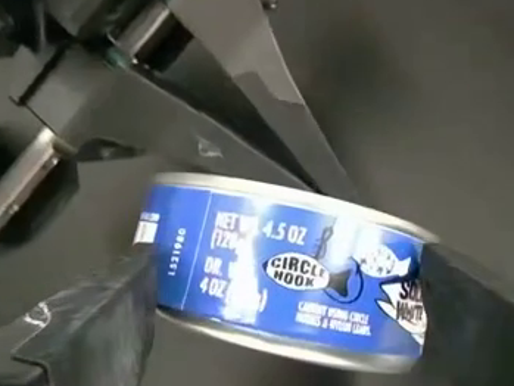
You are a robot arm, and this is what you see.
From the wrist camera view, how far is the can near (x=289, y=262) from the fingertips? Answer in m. 0.012m.
